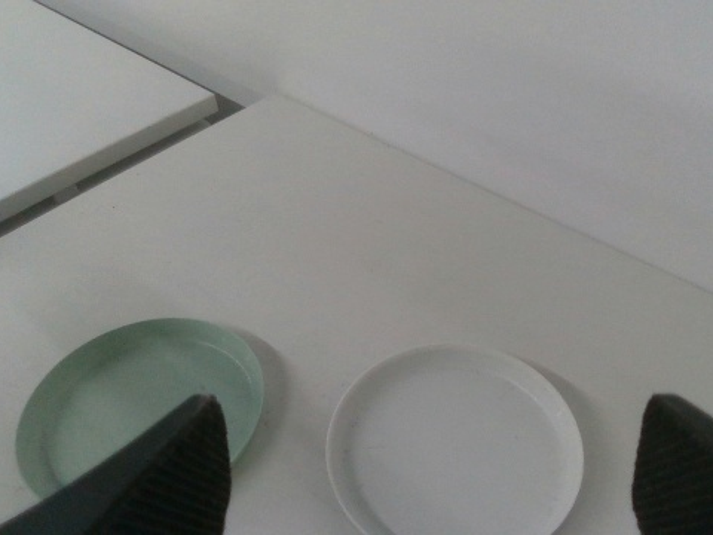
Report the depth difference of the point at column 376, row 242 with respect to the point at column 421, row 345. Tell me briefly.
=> It's 111 mm deeper.
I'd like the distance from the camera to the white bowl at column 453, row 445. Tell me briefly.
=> I'd say 518 mm.
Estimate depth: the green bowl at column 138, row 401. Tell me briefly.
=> Roughly 569 mm.
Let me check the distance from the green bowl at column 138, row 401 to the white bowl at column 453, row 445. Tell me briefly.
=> They're about 261 mm apart.
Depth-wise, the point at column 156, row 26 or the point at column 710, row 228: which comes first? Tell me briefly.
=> Pretty sure it's the point at column 710, row 228.
